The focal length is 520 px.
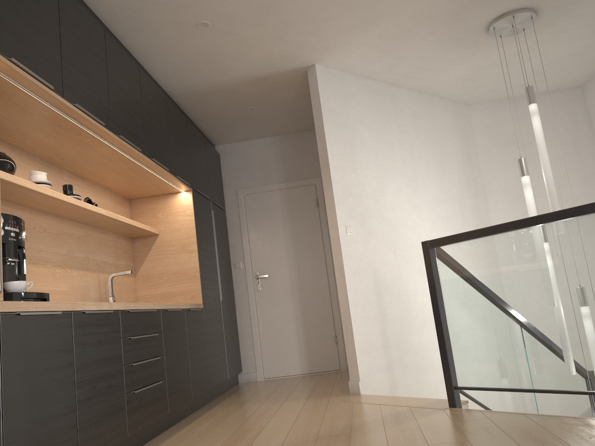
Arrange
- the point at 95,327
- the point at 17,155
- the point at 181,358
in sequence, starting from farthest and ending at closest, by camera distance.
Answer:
the point at 181,358, the point at 17,155, the point at 95,327

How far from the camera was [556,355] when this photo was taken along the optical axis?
8.53ft

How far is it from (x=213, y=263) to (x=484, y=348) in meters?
2.88

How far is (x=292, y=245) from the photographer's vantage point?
5.75 metres

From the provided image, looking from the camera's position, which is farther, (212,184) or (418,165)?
(212,184)

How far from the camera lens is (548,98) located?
5.67 metres

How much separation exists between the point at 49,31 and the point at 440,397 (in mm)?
3948

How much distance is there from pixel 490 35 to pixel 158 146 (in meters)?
2.80

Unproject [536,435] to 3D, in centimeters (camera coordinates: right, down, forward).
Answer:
(105, 94, 228)

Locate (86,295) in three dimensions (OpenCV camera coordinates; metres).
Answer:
(-1.53, 0.53, 3.74)

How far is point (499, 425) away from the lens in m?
2.52

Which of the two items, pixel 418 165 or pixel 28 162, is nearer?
pixel 28 162

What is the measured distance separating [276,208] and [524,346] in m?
3.52

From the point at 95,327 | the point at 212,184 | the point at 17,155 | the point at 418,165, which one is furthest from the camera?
the point at 212,184

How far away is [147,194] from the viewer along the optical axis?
15.2ft

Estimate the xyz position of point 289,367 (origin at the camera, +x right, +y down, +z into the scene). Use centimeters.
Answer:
(-9, 156, 554)

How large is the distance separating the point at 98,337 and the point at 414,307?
273 cm

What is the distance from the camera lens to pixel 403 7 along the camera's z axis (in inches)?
145

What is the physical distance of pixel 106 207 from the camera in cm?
426

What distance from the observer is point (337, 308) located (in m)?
5.57

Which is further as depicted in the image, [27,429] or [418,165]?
[418,165]

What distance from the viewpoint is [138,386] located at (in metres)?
3.04

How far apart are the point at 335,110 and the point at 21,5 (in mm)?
2553
